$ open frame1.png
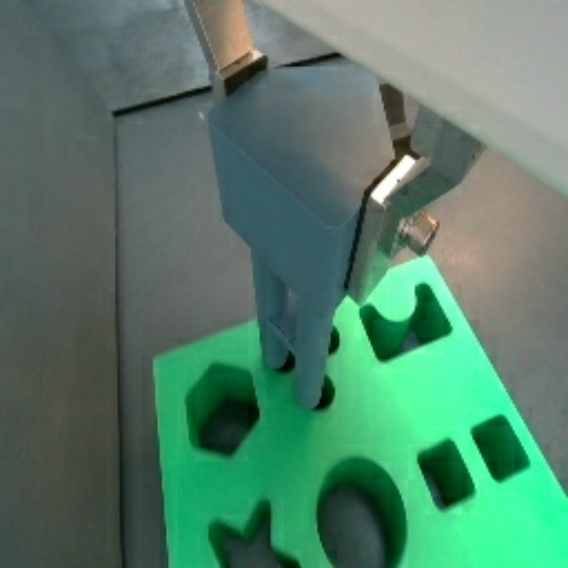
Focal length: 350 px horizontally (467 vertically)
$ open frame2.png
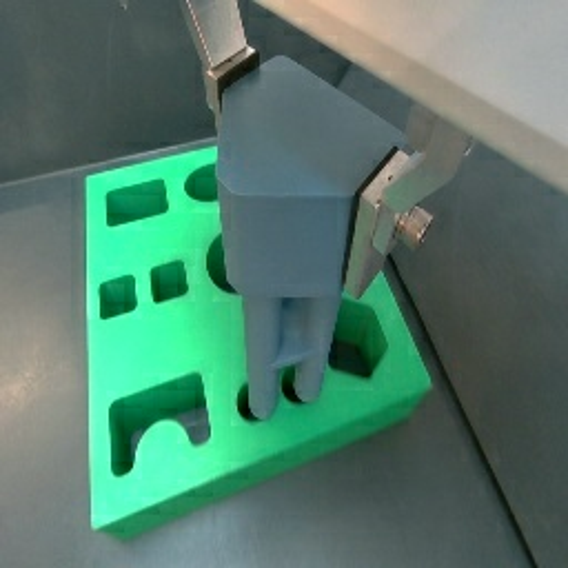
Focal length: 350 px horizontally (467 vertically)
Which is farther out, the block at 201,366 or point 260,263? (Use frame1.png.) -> Given the block at 201,366 and point 260,263, the farther one from the lens is the block at 201,366.
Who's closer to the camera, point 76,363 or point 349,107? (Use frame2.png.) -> Point 76,363 and point 349,107 differ in depth, and the closer of them is point 349,107.
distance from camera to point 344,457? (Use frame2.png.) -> The depth at point 344,457 is 27.2 cm.
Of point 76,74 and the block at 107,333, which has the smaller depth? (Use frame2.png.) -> Checking point 76,74 against the block at 107,333, the one with less depth is the block at 107,333.
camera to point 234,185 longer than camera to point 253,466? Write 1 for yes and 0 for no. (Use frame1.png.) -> 0
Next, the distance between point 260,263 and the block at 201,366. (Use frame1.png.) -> In the real scene, point 260,263 and the block at 201,366 are separated by 10.4 cm, point to point.
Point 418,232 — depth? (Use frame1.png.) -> The distance from the camera to point 418,232 comes out to 11.3 cm.
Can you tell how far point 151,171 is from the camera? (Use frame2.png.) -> Along the camera's viewing axis, point 151,171 is 32.6 cm out.
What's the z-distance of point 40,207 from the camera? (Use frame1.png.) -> Along the camera's viewing axis, point 40,207 is 31.2 cm out.
